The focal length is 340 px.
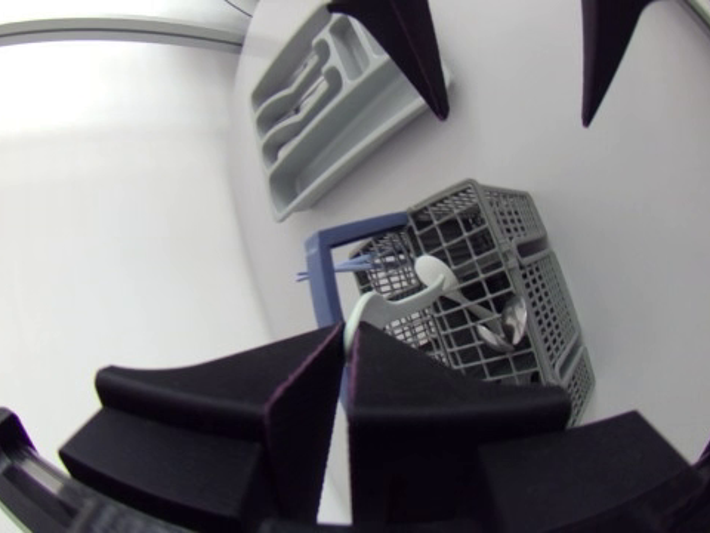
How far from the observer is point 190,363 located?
0.625 meters

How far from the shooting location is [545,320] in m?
0.216

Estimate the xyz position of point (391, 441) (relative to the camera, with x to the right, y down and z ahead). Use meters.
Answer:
(0.004, 0.023, 0.040)

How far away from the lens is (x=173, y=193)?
2.431 ft

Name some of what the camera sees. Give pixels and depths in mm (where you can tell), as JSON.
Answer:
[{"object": "basket", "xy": [516, 296], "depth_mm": 192}, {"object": "white spoon", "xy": [434, 273]}, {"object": "organizer", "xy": [317, 102]}]

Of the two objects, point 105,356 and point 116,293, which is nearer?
point 105,356

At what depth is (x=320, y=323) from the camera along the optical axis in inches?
7.62

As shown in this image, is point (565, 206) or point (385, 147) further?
point (385, 147)

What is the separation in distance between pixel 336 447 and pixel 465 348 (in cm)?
51.6

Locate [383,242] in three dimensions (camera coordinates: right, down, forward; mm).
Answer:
(24, -20, 279)

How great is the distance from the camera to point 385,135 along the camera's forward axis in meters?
0.368

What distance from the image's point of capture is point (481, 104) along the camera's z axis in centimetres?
30.9

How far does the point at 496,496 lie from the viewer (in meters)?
0.028

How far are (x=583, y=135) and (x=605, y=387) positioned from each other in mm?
243

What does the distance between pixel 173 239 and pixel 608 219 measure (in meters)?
0.801

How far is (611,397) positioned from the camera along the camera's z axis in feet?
0.792

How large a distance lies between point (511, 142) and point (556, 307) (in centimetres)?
16.8

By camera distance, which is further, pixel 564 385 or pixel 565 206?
pixel 565 206
